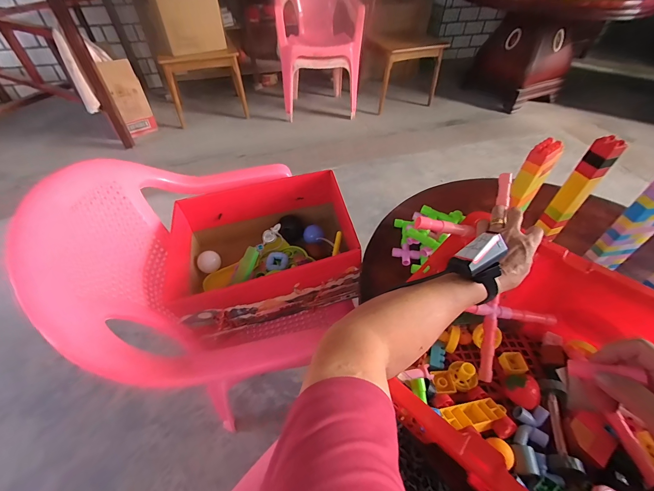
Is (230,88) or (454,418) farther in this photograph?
(230,88)

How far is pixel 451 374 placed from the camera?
47.6 centimetres

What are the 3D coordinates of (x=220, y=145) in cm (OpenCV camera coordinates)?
(-69.3, -64.8, 199.4)

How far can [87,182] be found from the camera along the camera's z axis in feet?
1.815

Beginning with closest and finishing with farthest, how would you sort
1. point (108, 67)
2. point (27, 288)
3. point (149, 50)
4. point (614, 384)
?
point (614, 384) → point (27, 288) → point (108, 67) → point (149, 50)

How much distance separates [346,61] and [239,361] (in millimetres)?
1779

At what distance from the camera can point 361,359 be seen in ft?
0.865

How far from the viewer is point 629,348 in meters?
0.281

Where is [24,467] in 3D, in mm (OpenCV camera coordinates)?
(-819, 602, 831)

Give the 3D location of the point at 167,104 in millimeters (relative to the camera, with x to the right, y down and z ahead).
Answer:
(-1187, -1048, 2284)

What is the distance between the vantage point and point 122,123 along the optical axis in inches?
64.32

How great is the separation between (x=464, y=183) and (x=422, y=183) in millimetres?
740

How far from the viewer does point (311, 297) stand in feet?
2.191

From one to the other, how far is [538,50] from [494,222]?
6.495 ft

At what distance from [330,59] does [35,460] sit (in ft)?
6.786

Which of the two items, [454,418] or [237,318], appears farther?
[237,318]

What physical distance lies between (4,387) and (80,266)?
864 mm

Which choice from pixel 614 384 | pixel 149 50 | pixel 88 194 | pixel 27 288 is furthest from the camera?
pixel 149 50

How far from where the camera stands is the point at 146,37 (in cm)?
197.8

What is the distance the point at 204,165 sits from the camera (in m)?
1.658

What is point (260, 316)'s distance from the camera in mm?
671

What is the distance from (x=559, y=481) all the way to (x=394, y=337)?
30.8cm
